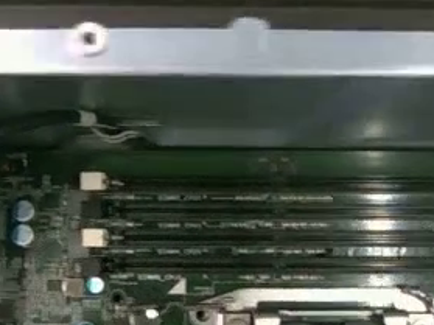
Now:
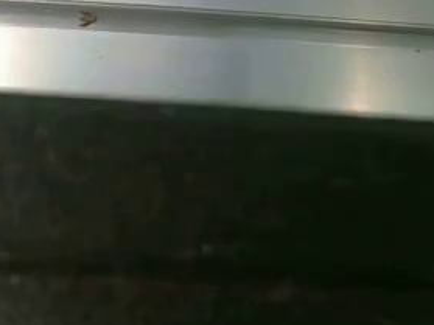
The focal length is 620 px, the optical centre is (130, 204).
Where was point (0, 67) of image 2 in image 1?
hidden
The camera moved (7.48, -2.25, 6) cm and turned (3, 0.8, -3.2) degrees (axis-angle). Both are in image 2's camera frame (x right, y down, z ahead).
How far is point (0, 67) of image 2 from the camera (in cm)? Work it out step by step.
Same point in image 1: hidden, so can't triangulate
Depth ≈ 21.0 cm
